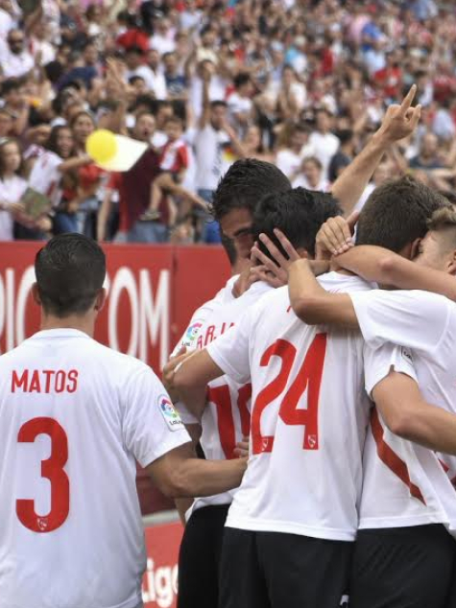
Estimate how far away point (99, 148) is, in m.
24.203
